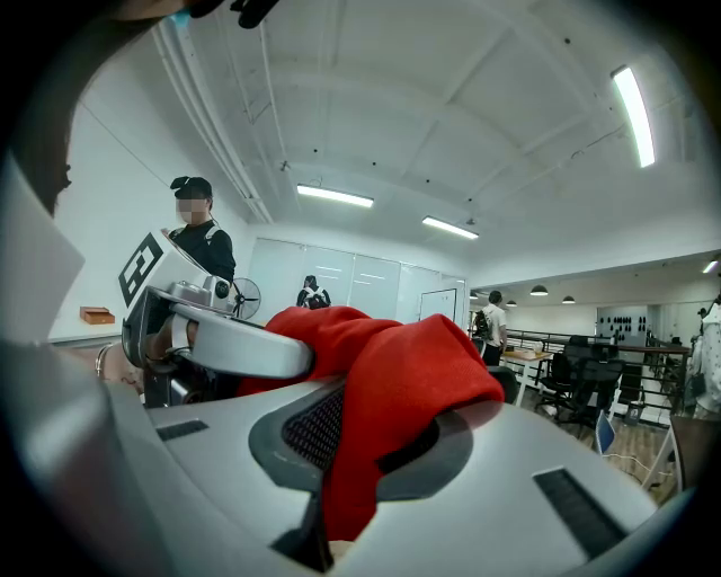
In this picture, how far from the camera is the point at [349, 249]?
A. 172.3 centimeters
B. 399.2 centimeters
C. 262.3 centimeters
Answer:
B
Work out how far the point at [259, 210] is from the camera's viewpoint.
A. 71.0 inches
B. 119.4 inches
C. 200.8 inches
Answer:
B
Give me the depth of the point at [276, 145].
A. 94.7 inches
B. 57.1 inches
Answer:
A
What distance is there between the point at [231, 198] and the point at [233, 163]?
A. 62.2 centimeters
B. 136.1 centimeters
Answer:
B
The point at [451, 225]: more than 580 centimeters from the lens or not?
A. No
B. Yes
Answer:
A
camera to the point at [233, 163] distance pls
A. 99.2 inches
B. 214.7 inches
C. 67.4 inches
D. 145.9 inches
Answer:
C
